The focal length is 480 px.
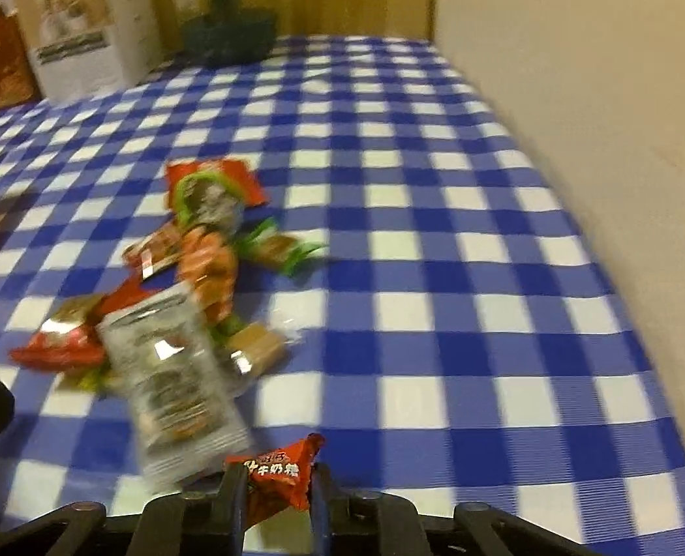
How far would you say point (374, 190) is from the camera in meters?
0.332

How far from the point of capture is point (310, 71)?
1.720 feet

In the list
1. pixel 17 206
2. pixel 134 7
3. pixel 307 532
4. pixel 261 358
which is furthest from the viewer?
pixel 134 7

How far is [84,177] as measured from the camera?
0.365m

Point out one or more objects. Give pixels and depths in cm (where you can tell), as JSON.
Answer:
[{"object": "small red candy", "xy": [276, 474], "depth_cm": 12.4}, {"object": "clear nut pack", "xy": [175, 389]}]

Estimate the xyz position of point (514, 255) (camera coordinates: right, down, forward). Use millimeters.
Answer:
(104, -16, 284)

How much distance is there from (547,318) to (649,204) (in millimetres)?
89

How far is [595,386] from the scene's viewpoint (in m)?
0.214

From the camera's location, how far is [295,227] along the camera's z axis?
30.1 cm

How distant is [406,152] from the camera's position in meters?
0.375

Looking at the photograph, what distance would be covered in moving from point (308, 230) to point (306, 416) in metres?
0.131

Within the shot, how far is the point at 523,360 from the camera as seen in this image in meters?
0.226

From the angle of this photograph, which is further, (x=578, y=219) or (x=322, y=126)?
(x=322, y=126)

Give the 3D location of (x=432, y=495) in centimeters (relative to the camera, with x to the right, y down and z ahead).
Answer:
(3.7, 8.3, 17.5)

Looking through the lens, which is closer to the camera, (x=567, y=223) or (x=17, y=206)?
(x=567, y=223)

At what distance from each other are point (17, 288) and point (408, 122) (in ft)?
1.106

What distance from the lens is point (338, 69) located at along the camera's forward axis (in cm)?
52.8

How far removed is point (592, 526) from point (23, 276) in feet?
1.141
